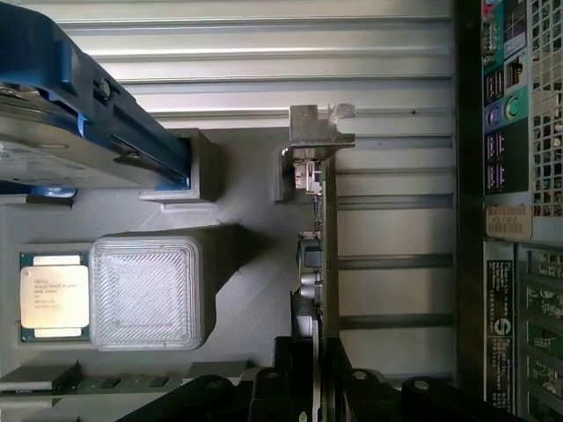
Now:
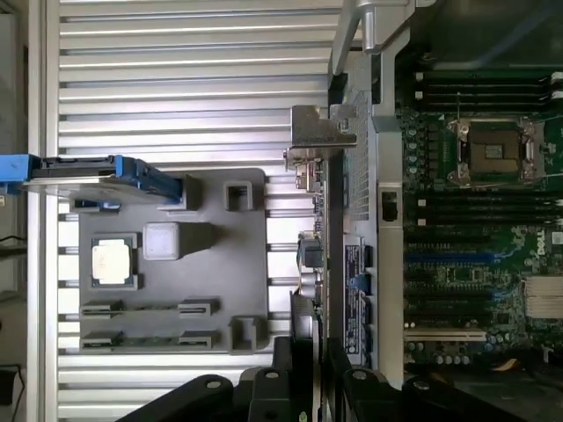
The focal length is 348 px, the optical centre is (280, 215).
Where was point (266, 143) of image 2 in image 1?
[341, 83]
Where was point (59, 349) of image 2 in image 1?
out of view
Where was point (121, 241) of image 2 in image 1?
[76, 258]
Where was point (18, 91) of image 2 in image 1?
out of view
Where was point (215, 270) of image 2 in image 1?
[249, 310]
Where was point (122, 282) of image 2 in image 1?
[77, 334]
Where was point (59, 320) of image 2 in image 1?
out of view
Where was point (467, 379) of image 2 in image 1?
out of view
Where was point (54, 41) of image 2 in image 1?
out of view
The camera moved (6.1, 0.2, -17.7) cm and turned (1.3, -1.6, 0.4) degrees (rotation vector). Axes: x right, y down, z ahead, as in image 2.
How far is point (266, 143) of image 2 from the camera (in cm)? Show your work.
In image 1: (341, 83)
Lens distortion: small
Corrected for the turn = (341, 83) rotated by (-1.3, 1.6, -0.4) degrees = (350, 91)
Parallax in x = 350 - 266 = 84 px
Pixels from centre = 350 - 280 = 70 px
Depth = (focal length × move right - pixels from centre × move ahead) / parallax = (348 × 6.1 - 70 × (-17.7)) / 84 = (2122.8 - (-1239)) / 84 = 3361.8 / 84 = 40.0 cm
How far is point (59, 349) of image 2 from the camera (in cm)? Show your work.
In image 1: out of view, so can't triangulate
Depth ≈ 40.6 cm
